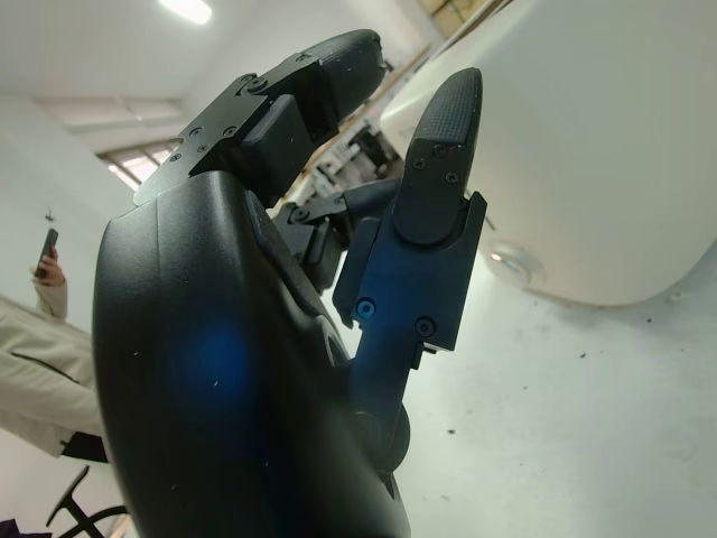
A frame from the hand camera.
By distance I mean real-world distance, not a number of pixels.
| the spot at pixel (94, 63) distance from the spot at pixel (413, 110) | 4.034m |
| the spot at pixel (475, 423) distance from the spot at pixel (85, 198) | 3.611m |
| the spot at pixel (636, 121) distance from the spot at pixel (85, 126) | 4.283m |
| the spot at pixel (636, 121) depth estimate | 0.136m |
